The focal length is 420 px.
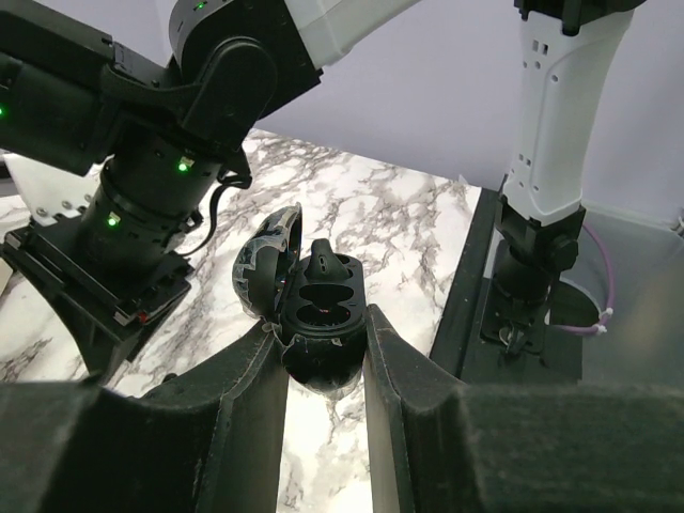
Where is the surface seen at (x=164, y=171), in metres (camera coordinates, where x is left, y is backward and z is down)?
(0.101, -0.234, -0.051)

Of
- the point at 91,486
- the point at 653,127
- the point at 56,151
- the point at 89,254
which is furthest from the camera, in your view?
the point at 653,127

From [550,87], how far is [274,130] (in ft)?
2.121

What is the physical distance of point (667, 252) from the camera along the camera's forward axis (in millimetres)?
634

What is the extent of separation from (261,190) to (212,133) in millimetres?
468

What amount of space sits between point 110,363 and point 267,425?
242 mm

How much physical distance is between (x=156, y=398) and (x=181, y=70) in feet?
0.616

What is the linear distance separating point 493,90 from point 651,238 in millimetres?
346

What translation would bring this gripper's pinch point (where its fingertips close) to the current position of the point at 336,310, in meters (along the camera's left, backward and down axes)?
(-0.004, 0.030, -0.005)

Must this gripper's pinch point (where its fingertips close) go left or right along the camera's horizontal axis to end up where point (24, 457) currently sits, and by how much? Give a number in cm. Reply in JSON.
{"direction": "left", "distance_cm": 1.7}

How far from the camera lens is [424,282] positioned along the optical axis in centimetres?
54.9

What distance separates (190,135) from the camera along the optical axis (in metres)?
0.232

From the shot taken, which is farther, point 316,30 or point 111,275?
point 111,275

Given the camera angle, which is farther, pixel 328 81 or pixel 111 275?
pixel 328 81

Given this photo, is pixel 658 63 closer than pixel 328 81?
Yes

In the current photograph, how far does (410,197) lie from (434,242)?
11.9cm

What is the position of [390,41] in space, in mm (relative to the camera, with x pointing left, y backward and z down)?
(-76, -692, -367)

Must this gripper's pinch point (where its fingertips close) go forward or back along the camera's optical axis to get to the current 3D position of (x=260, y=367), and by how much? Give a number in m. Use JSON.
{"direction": "back", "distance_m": 0.058}

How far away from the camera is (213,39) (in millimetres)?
201

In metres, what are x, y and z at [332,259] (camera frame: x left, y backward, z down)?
(0.004, -0.140, -0.001)

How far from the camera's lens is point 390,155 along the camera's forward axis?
2.682ft

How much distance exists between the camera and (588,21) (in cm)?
28.9

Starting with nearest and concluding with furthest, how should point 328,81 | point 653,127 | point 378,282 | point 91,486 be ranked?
point 91,486, point 378,282, point 653,127, point 328,81

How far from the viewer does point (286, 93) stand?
0.756 feet

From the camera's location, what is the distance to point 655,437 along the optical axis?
0.103ft

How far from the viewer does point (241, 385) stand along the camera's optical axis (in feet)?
0.260

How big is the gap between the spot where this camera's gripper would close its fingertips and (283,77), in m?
0.142
